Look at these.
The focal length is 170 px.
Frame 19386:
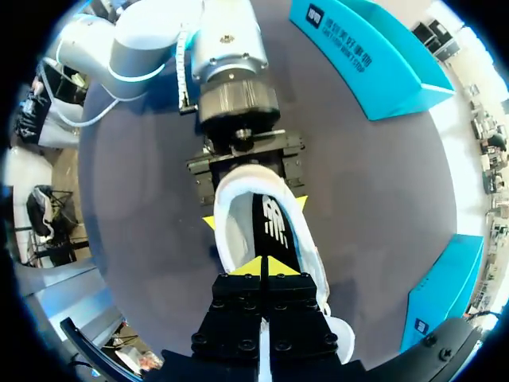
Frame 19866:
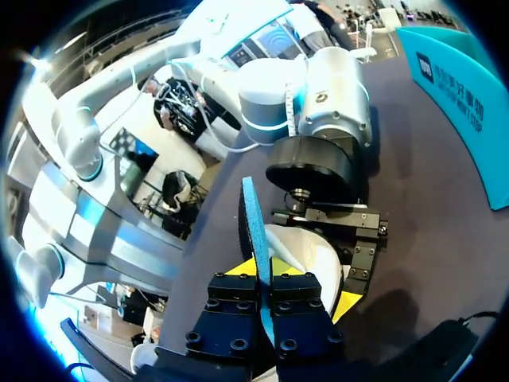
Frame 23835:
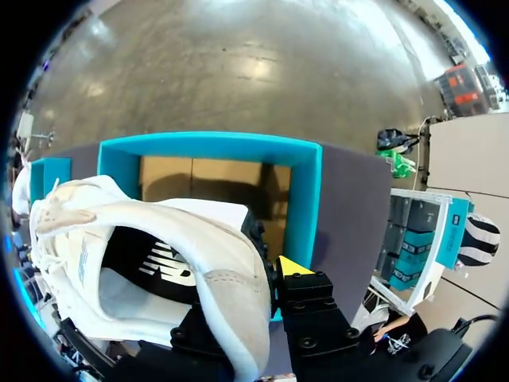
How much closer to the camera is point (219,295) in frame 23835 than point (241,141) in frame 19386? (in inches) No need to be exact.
4
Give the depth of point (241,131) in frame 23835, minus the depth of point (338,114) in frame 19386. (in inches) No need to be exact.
33
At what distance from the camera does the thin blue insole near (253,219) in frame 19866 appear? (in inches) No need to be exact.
4
